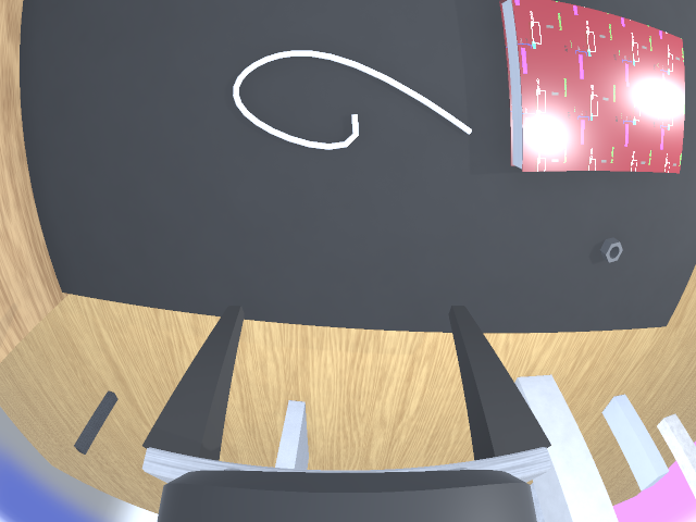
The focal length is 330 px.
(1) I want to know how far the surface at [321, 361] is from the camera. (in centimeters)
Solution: Roughly 128 centimeters from the viewpoint.
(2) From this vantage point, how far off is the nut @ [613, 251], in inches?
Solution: Depth: 13 inches.
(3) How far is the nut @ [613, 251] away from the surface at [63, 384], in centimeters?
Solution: The distance is about 280 centimeters.
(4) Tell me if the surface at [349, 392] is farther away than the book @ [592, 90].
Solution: yes
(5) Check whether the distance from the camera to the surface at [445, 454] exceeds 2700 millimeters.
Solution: no
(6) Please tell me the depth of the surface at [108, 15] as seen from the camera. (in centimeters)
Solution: Around 22 centimeters.
